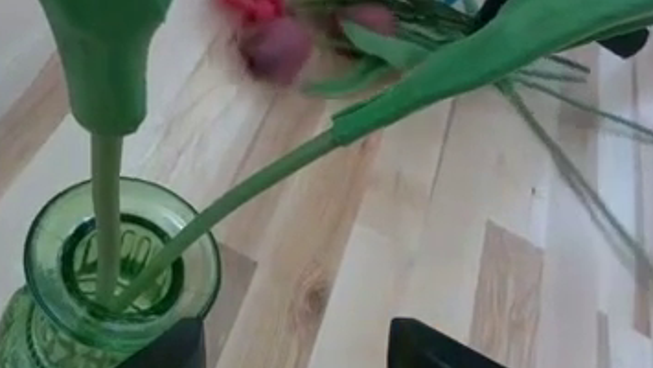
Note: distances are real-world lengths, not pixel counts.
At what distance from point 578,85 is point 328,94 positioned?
0.266 meters

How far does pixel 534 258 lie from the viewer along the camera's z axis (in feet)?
1.370

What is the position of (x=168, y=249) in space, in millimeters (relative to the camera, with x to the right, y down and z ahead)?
(-39, 16, 143)

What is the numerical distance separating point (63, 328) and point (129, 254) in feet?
0.096

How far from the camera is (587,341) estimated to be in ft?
1.299

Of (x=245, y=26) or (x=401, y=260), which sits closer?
(x=401, y=260)

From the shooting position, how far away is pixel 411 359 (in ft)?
0.309

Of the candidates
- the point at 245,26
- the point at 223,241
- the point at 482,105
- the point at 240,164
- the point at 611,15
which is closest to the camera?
the point at 611,15

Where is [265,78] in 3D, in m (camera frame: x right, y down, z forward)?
(-0.042, -0.069, 0.401)

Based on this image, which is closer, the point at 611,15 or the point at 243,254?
the point at 611,15

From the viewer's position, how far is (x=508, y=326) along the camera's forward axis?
0.373 meters

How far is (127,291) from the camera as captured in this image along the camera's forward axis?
14.2cm

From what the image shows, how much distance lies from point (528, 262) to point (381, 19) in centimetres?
20.4

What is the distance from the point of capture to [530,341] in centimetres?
37.5

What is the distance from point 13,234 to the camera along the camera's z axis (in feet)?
0.874

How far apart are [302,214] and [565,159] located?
0.818 ft

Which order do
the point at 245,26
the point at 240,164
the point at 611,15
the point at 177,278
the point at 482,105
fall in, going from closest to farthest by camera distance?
the point at 611,15
the point at 177,278
the point at 240,164
the point at 245,26
the point at 482,105

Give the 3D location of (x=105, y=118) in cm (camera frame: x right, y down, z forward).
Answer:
(-3.1, -0.9, 8.3)

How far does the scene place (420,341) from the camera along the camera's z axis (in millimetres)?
95

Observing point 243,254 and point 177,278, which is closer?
point 177,278

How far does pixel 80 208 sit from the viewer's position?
147 mm

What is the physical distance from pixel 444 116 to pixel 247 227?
19.8cm

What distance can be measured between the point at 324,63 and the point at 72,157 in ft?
0.654
